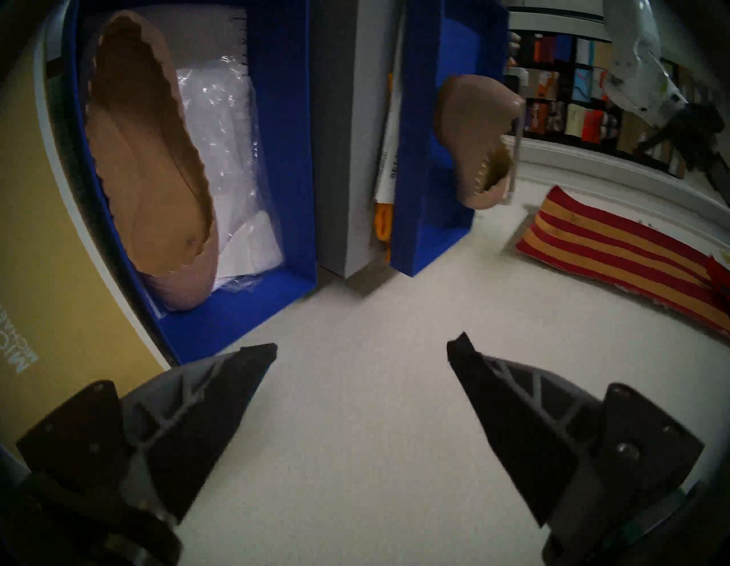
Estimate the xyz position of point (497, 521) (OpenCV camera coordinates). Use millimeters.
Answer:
(107, 191, 178)

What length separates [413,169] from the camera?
0.265m

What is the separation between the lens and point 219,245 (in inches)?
11.10

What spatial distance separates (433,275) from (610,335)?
10.53 inches

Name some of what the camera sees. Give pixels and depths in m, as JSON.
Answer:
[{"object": "blue shoe box", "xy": [284, 138], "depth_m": 0.246}]

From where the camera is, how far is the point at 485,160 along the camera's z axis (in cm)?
24.2

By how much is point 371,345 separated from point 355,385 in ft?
0.197

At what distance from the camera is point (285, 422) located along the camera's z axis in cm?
25.9

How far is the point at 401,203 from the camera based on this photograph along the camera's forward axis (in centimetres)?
29.5

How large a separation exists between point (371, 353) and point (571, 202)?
0.648 meters

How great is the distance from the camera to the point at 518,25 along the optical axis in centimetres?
131.6

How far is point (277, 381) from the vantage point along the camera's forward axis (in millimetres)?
297

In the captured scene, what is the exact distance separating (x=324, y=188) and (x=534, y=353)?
1.014 ft

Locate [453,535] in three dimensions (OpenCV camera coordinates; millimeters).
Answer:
(70, 195, 173)

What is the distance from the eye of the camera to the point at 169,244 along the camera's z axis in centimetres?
21.8

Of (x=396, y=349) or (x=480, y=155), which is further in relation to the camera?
(x=396, y=349)

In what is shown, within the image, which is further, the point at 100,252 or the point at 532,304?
the point at 532,304

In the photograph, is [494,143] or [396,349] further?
[396,349]
